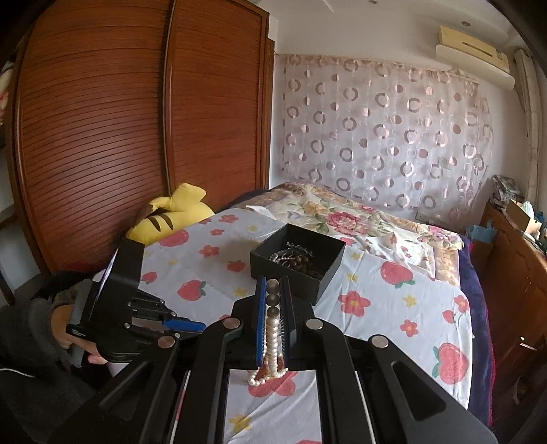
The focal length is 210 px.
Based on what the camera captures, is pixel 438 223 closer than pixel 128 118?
No

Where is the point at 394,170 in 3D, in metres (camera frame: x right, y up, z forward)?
(1.184, 0.577, 1.742)

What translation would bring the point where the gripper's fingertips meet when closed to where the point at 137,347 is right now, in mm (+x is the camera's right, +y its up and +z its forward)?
(-137, -81, 25)

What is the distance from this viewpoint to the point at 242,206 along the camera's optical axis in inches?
45.81

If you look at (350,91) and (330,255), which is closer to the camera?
(330,255)

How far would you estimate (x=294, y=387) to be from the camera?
0.646 feet

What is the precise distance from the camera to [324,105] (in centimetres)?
183.6

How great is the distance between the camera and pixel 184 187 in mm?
737

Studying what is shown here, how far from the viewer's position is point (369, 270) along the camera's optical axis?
391mm

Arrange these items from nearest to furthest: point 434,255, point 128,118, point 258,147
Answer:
1. point 128,118
2. point 434,255
3. point 258,147

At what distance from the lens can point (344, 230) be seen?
108.3 centimetres

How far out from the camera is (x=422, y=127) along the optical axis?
1398 millimetres

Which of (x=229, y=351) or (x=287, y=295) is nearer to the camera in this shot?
(x=229, y=351)

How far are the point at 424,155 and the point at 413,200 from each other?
1.550 feet

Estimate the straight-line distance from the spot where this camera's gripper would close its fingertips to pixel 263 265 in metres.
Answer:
0.210

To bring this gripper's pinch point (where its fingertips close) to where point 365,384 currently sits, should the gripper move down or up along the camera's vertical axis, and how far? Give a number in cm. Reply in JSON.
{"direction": "down", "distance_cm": 2.0}

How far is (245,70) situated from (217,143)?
20.44 inches

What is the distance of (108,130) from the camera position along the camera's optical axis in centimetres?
57.5

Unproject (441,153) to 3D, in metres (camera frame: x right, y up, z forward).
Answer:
(1.557, 0.707, 1.384)

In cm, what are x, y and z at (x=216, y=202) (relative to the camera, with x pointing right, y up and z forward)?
(-33.6, 17.0, 122.7)

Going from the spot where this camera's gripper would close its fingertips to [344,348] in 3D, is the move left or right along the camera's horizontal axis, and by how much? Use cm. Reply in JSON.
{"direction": "right", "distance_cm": 2.4}

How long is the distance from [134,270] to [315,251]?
329 millimetres

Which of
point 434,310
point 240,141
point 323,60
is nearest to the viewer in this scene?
point 434,310

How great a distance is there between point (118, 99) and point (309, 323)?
0.975 meters

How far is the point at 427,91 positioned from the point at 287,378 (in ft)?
7.363

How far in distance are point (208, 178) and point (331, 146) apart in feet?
4.723

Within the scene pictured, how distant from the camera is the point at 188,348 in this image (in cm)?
6.7
